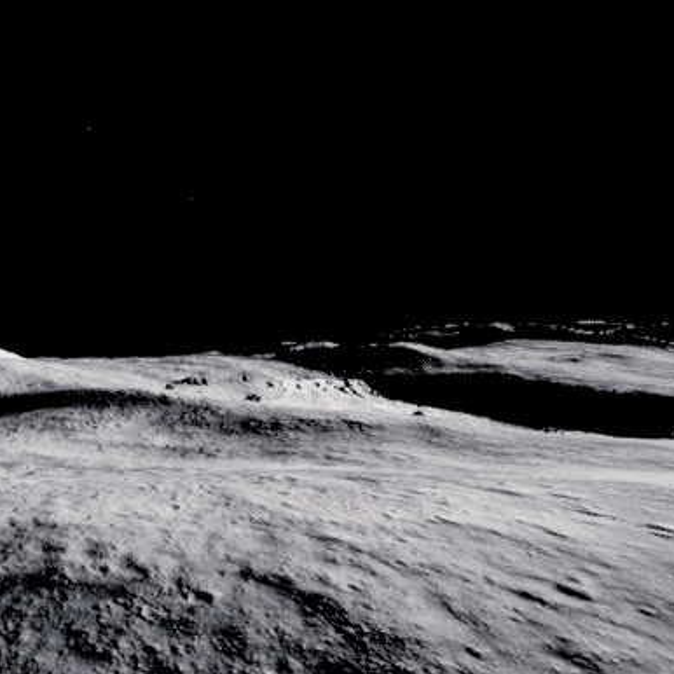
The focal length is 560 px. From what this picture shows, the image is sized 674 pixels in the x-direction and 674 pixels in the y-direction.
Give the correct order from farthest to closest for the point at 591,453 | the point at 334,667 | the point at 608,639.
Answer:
the point at 591,453 → the point at 608,639 → the point at 334,667

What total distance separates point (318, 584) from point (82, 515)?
7.91 metres

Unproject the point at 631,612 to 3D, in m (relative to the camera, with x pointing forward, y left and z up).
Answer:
(11.03, -5.73, -5.50)

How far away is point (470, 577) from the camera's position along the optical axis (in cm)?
1221

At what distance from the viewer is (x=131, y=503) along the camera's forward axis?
17.1 meters

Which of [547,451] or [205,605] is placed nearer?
[205,605]

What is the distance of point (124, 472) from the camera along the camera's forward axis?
1374 inches

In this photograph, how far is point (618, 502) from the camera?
20.1 meters

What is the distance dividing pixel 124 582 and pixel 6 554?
11.2 ft

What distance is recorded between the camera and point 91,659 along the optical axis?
27.4 feet

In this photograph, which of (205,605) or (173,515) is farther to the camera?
(173,515)

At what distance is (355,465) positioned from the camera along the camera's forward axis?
144 feet

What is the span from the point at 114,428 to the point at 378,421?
32923 millimetres

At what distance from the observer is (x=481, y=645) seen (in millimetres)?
9454

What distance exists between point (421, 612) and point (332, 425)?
2295 inches

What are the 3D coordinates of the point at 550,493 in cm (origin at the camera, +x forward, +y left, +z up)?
(2140, -800, -610)

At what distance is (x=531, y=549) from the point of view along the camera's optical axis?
14109 mm

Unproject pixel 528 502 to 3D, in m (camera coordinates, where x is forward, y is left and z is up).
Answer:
(19.27, -6.46, -5.81)

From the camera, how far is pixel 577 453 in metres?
54.6

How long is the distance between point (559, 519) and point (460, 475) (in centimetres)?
1051

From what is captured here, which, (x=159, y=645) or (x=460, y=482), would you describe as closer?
(x=159, y=645)

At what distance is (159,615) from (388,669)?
4261 millimetres

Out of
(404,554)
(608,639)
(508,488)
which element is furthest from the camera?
(508,488)
